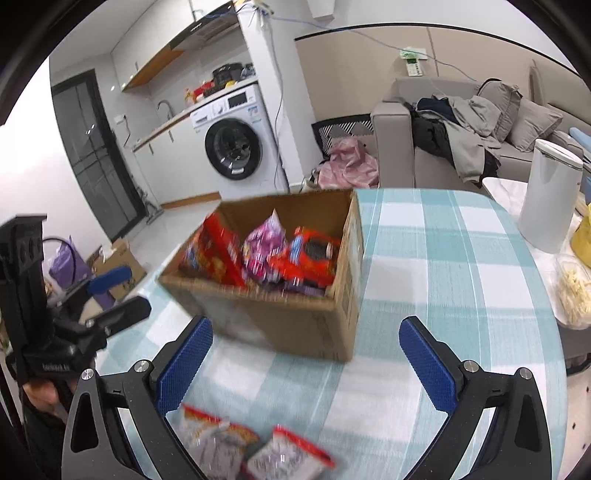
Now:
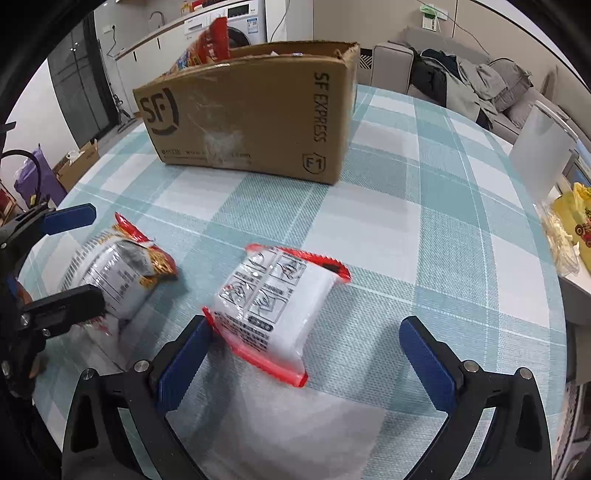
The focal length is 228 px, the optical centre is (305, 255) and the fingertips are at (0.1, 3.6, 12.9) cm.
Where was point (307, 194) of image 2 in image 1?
[327, 374]
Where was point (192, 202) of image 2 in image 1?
[236, 379]
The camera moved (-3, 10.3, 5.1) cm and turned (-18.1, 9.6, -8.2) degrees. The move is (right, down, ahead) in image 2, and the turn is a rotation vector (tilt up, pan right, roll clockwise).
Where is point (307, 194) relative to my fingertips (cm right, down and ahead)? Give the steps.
In image 1: (327, 374)
Lens distortion: too large to triangulate
Depth: about 19.0 cm
Right of the camera: about 0.1 cm
Down from the camera: about -5.3 cm
Offset = (right, down, depth) - fingertips = (0.1, -5.3, 19.0) - (0.1, 3.6, 12.9) = (0.0, -8.9, 6.1) cm
Is that point where the fingertips would close? no
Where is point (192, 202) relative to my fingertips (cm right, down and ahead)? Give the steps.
In image 1: (236, 379)
Lens distortion: too large to triangulate
Depth: about 18.9 cm
Right of the camera: about -10.5 cm
Down from the camera: about -4.9 cm
Offset = (right, down, depth) - fingertips = (-10.5, -4.9, 18.9) - (0.1, 3.6, 12.9) = (-10.6, -8.5, 6.0) cm
Is that point where the fingertips would close? no
